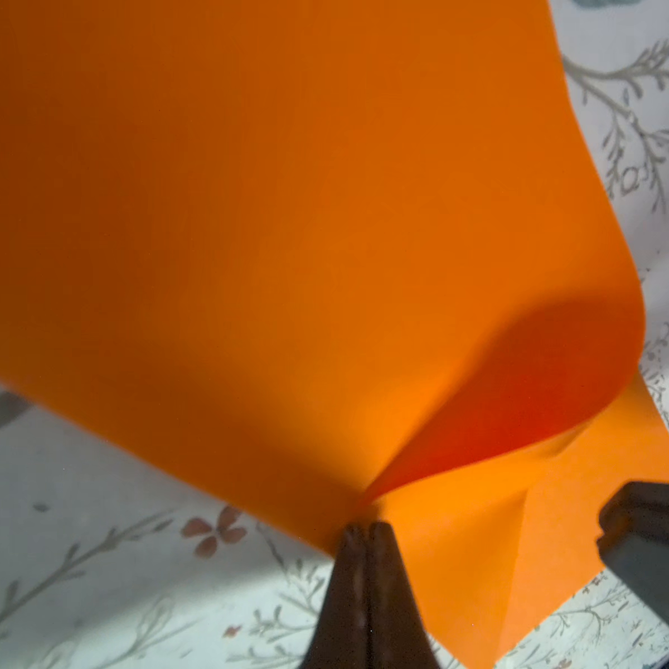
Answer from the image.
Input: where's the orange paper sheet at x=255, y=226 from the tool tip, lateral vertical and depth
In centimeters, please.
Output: left: 1.7; up: 7.5; back: 0.1
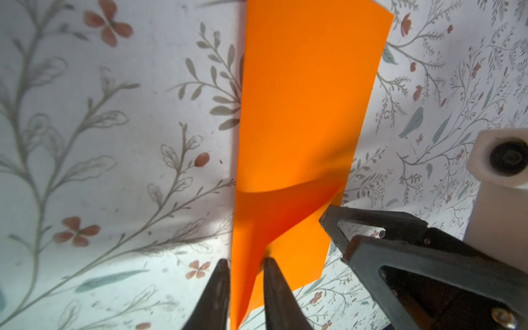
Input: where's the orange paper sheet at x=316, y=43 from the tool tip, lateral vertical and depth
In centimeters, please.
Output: right: 3.6; up: 9.7; forward: 4.9
